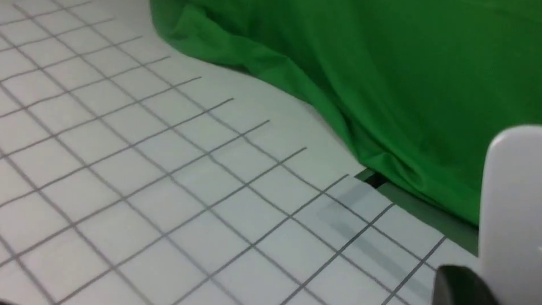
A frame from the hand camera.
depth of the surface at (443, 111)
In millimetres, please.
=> Somewhere near 419 mm.
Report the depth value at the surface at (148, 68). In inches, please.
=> Roughly 20.9 in from the viewpoint.
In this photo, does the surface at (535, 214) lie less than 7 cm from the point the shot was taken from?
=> Nope
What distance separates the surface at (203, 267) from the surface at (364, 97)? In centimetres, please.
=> Roughly 21.9 cm.
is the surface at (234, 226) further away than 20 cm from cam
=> Yep
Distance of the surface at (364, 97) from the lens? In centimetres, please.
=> It's roughly 47.1 cm from the lens.
